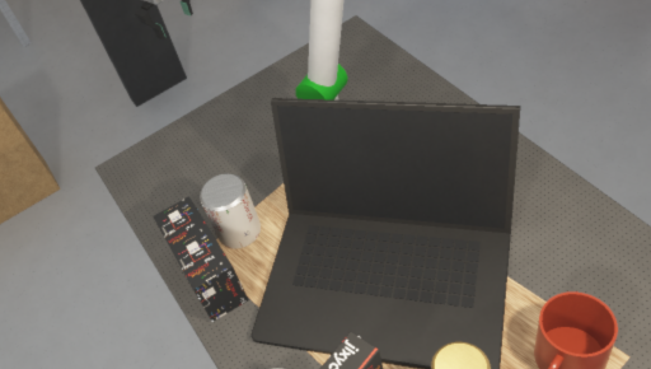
Measure how much further back pixel 580,75 is relative to the can at pixel 230,210.
about 53.4 inches

camera to pixel 127,28 distance pls
about 96.1 inches

Find the depth of the mug at pixel 576,335.
about 36.7 inches

